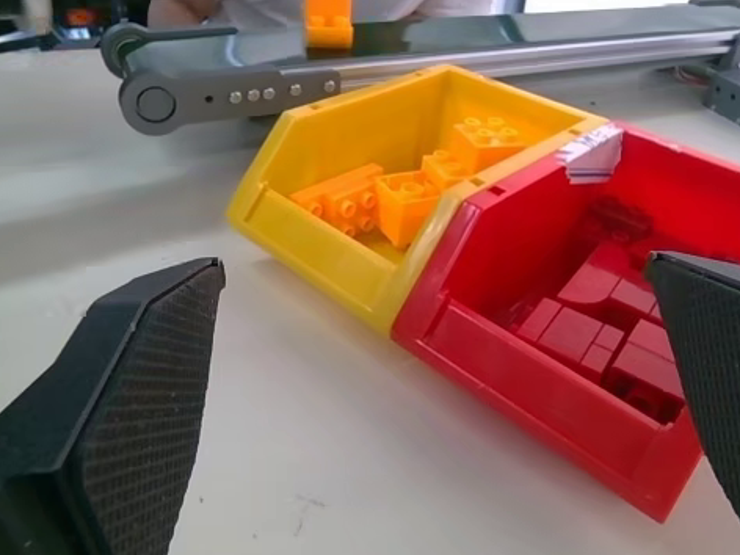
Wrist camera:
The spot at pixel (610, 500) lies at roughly 22.3 cm from the camera.
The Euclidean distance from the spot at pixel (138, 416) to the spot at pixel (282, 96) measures 34.7 cm.
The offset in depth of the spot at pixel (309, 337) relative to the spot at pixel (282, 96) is -11.0 cm.
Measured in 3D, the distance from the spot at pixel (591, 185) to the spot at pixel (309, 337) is 15.8 cm.
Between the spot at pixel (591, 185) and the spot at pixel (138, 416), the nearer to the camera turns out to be the spot at pixel (138, 416).
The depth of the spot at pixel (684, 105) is 59.6 cm.
